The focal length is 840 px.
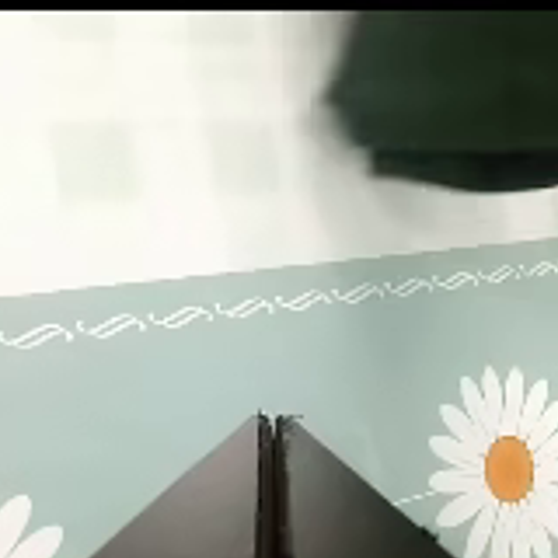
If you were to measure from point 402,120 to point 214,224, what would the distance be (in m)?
0.116

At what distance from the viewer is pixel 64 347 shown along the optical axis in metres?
0.372

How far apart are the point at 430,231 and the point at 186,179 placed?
0.496 ft

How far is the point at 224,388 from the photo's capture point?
1.330 feet

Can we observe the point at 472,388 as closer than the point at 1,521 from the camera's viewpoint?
No

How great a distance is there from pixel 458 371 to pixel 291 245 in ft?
0.410

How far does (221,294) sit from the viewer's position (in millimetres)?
413

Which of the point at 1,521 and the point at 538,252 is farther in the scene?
the point at 538,252

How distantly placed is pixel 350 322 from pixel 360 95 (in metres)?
0.126

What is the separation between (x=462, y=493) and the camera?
1.515 feet

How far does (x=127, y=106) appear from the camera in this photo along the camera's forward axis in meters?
0.406

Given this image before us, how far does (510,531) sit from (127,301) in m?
0.257

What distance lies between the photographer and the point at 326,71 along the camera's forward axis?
18.38 inches

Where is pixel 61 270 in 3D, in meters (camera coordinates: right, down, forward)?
(-0.098, -0.004, 0.377)

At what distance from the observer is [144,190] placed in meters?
0.403

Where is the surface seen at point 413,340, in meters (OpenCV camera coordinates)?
(0.075, 0.034, 0.465)

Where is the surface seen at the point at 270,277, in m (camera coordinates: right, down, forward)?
(-0.004, -0.001, 0.428)

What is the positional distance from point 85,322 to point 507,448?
0.840 feet

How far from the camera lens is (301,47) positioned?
461 millimetres

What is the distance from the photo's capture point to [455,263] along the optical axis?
0.489 metres
